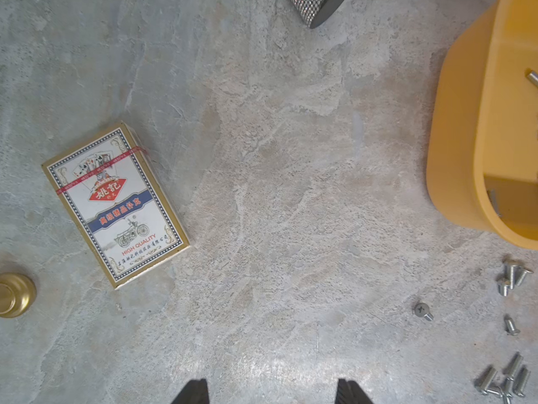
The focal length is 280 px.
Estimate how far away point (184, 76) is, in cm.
19.8
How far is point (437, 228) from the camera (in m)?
0.227
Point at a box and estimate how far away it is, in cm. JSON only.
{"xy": [453, 140], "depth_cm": 18.2}
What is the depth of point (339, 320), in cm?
22.5
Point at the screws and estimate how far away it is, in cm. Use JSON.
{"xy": [506, 381], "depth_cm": 24.5}
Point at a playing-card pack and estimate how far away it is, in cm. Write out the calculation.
Pixel: (115, 203)
Edges: (78, 227), (158, 182)
Apparent span = sqrt((158 - 78)**2 + (227 - 182)**2) = 92 px
Physical span ~ 5.7 cm
Depth = focal length * physical span / apparent span = 280 * 5.7 / 92 = 17.3 cm
